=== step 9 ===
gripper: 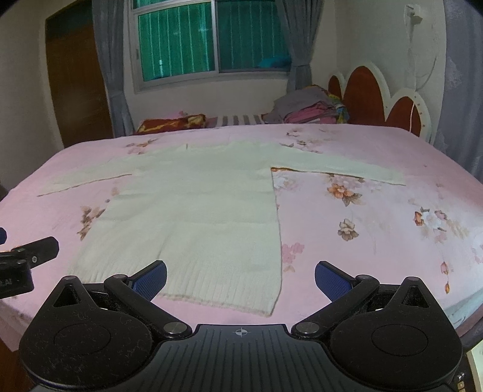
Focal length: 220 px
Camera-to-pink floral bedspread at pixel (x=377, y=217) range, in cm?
36.1 cm
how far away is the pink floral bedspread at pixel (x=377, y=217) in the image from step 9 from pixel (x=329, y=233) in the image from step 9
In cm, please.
11.4 cm
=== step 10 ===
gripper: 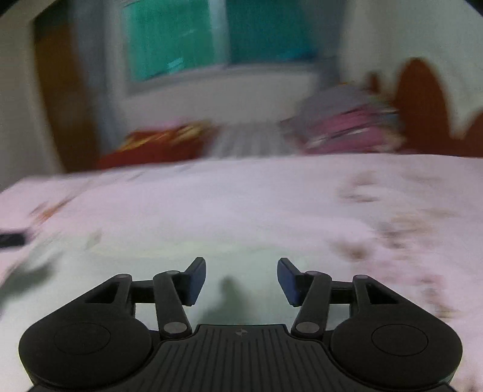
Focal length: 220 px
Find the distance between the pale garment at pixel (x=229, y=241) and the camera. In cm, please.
24.1 cm
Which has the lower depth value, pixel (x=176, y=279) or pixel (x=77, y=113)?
pixel (x=176, y=279)
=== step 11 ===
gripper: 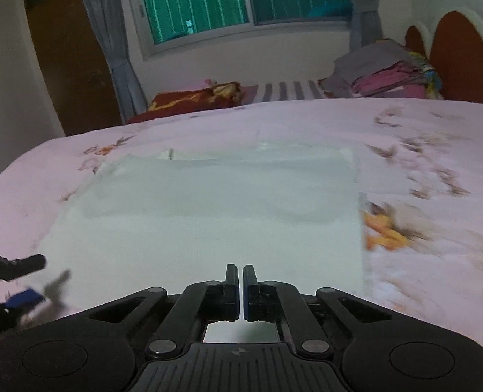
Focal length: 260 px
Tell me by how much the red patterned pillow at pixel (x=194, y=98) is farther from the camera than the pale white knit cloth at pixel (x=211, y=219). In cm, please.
111.1 cm
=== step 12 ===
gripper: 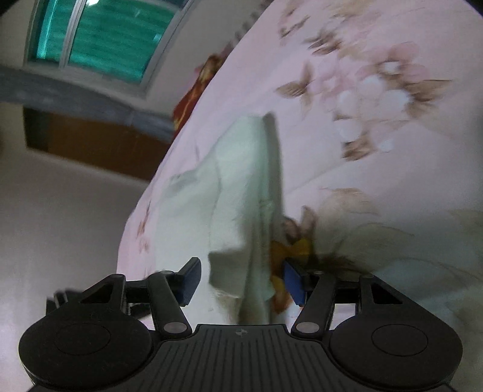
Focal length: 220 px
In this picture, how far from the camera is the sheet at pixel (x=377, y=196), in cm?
9.6 cm
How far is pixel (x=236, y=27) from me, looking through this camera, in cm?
122.2 cm
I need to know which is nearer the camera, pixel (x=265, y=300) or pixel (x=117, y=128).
pixel (x=265, y=300)
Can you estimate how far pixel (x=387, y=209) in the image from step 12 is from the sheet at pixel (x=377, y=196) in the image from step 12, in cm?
0.9 cm
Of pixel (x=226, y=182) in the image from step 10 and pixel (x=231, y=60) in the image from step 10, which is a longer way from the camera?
pixel (x=231, y=60) in the image from step 10
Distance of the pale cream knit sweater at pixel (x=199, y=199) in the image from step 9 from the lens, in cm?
43.0 cm
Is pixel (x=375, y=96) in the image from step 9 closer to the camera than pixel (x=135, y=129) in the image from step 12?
yes
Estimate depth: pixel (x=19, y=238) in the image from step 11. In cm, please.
30.5 cm
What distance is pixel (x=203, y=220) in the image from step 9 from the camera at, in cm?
37.6 cm
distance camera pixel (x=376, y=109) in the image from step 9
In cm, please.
118.4 cm
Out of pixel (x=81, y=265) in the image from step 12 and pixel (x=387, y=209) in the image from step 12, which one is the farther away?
pixel (x=81, y=265) in the image from step 12
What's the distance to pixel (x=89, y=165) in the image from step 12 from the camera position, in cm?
218.3 cm
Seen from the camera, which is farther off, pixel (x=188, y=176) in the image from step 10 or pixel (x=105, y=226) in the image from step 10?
pixel (x=188, y=176) in the image from step 10
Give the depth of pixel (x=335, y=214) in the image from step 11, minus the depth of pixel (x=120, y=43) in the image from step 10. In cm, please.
-103.7 cm
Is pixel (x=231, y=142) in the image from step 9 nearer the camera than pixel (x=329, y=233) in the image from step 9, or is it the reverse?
pixel (x=329, y=233) in the image from step 9
